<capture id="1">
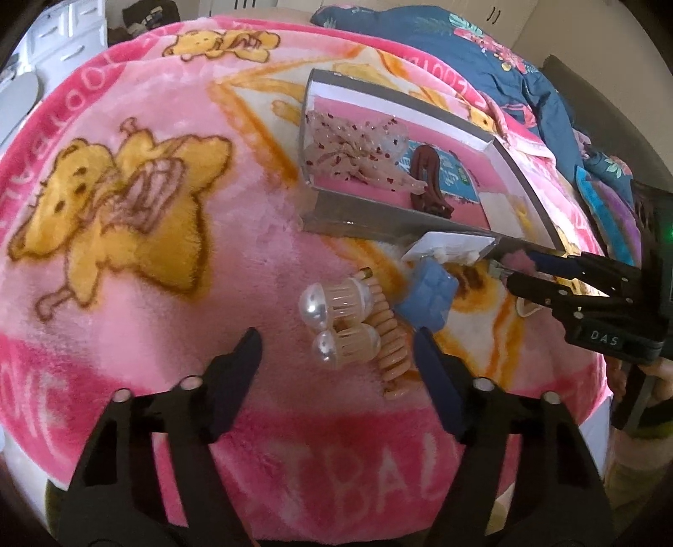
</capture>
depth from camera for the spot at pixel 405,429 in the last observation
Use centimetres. 12.1
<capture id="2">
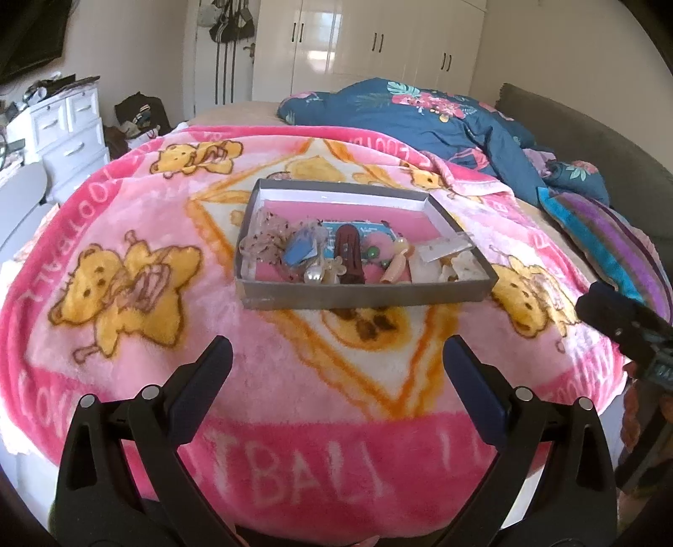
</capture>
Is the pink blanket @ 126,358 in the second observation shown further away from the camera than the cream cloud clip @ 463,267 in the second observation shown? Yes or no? No
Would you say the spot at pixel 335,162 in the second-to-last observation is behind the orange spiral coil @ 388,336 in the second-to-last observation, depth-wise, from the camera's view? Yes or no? Yes
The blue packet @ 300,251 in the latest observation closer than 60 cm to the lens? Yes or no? Yes
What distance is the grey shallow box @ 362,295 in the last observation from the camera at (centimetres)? 24.7
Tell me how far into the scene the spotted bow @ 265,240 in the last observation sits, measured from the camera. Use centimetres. 26.8
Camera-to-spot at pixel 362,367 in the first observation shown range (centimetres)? 13.4
